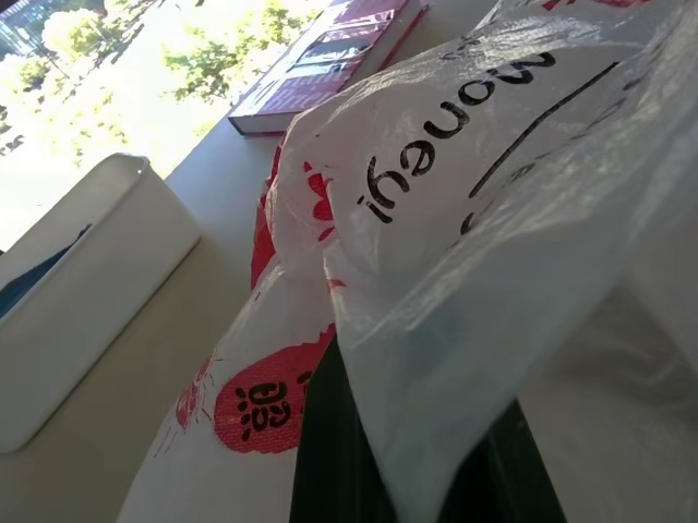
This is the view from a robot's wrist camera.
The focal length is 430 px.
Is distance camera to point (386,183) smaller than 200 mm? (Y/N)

Y.

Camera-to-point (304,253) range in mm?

It's 119 mm away.

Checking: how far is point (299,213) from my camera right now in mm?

122 mm.

